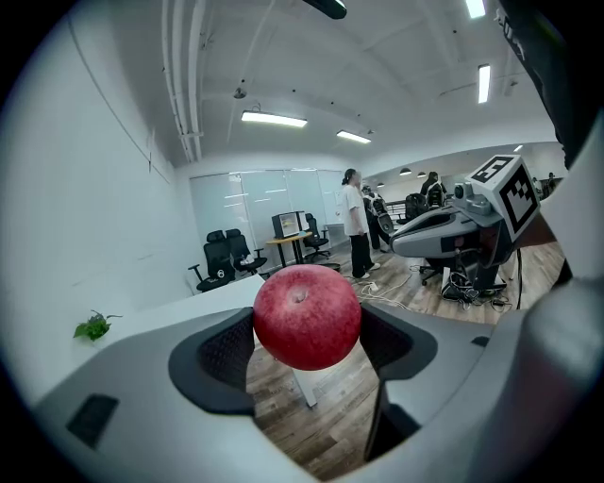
[request] please estimate depth for point (319, 241)
No need to be exact. Spell it out.
[reply] Three hundred forty-two centimetres
[request] how far between point (299, 146) and point (293, 179)
No need to be exact. Spell it out.
[reply] One hundred four centimetres
[request] Point (258, 366): more than 50 centimetres from the lens or not?
[reply] Yes
[request] Give the depth of point (332, 225) relative to the camera. No need to be exact. Spell it out.
[reply] Three hundred seventy centimetres
[request] Depth reading at point (353, 140)? No need to be exact. Spell it out.
[reply] Four hundred thirty-two centimetres
[request] How much larger is the depth of point (299, 146) than that of point (193, 211)? No need to be exact. Spell it out.
[reply] One hundred eighteen centimetres
